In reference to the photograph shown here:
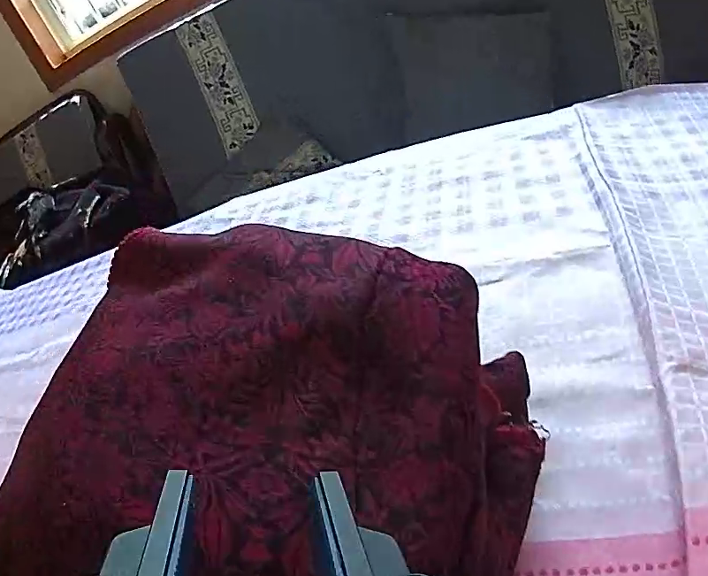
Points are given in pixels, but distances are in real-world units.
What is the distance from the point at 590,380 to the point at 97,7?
1973 millimetres

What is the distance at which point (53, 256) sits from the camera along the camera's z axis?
1042 millimetres

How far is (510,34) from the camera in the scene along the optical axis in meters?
1.035

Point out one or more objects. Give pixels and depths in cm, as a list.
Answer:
- grey headboard [339,49]: 121.7 cm

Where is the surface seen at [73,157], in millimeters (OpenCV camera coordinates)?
(-859, -433, 1524)

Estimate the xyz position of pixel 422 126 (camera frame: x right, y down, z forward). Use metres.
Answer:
(0.160, -0.359, 1.182)

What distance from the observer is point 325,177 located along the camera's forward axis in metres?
0.580

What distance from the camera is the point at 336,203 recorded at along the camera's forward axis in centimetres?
52.1

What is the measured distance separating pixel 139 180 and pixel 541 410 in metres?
1.493

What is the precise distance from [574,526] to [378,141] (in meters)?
1.187

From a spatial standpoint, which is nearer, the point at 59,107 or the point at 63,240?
the point at 63,240

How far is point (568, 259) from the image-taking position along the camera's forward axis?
1.108 feet

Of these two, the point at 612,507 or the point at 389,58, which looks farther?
the point at 389,58

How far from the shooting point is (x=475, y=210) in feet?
1.384

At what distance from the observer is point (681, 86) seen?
47.6 cm

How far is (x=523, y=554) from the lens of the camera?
0.197 m

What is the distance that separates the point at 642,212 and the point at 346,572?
34.9 centimetres
